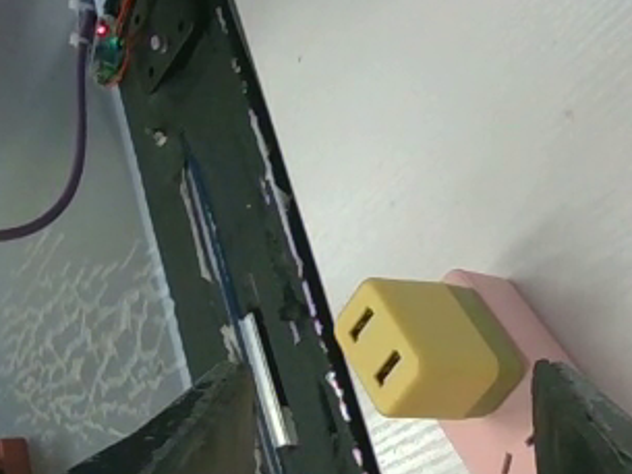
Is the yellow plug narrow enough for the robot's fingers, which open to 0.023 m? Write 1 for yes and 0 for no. 0
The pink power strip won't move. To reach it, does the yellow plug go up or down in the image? down
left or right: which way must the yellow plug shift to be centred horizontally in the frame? left
